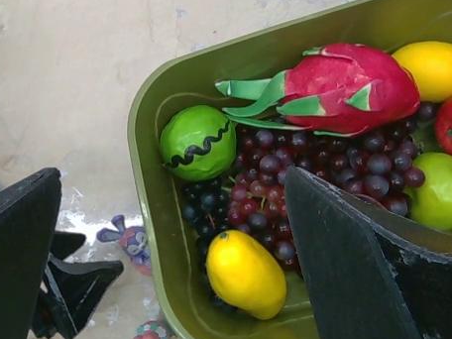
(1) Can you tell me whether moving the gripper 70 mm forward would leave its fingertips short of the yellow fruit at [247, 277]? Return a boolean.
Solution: False
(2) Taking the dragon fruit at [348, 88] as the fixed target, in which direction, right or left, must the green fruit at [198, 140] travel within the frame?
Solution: Right.
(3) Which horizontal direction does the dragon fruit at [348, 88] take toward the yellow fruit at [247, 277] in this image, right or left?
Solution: Left.
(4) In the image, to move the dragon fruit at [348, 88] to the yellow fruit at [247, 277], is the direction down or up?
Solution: Down.
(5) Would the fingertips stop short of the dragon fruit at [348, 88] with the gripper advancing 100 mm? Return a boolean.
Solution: True
